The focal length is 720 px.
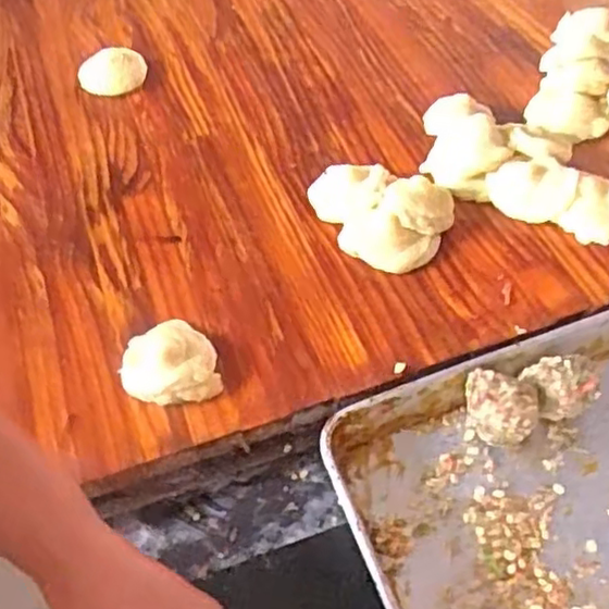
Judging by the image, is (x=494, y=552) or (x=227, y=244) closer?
(x=494, y=552)

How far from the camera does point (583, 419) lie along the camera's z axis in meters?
0.619

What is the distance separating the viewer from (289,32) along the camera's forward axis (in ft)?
3.239

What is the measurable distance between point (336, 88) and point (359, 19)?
171 millimetres

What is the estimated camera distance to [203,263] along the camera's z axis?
729 mm

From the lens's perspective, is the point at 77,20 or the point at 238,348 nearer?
the point at 238,348

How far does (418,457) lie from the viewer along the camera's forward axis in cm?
61.8

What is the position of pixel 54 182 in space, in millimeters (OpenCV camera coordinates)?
(-283, -139, 822)

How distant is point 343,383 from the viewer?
0.625 metres

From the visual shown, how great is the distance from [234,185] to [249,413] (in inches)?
11.52

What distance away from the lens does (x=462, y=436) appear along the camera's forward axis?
0.627 m

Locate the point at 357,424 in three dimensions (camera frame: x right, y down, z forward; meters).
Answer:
(0.045, 0.101, 0.607)

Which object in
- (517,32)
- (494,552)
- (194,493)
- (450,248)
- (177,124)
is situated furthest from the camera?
(517,32)

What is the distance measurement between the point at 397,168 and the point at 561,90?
22.1 cm

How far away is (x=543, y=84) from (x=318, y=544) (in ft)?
1.962

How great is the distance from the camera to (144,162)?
32.75 inches

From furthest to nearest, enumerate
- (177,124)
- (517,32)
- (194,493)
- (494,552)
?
(517,32) → (177,124) → (194,493) → (494,552)

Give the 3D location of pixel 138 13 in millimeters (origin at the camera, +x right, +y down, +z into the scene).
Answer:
(-235, -411, 1027)

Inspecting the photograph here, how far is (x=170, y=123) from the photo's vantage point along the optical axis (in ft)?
2.849

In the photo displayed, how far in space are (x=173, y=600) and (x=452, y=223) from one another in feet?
1.620

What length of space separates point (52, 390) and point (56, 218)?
0.218 m

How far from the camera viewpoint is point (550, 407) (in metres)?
0.612

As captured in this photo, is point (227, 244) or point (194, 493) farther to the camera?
point (227, 244)
